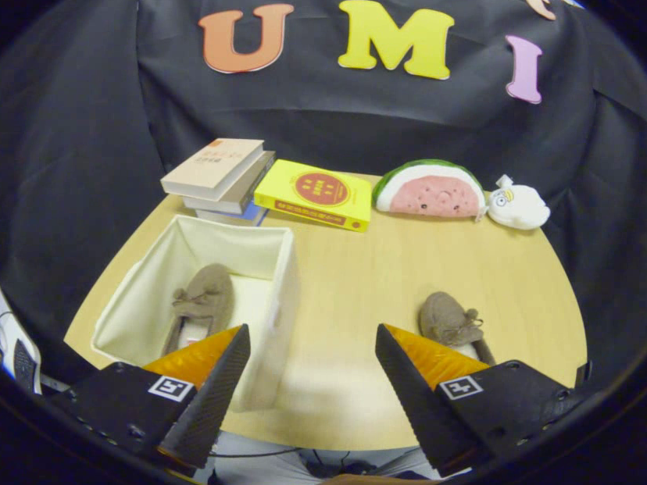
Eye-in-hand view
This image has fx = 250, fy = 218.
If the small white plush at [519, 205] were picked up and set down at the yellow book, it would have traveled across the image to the left.
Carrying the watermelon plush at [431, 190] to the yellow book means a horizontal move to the left in the frame.
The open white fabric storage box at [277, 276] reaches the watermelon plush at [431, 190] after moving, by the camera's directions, 12.4 inches to the right, 5.9 inches up and 11.5 inches forward.
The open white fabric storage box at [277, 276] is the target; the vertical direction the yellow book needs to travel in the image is down.
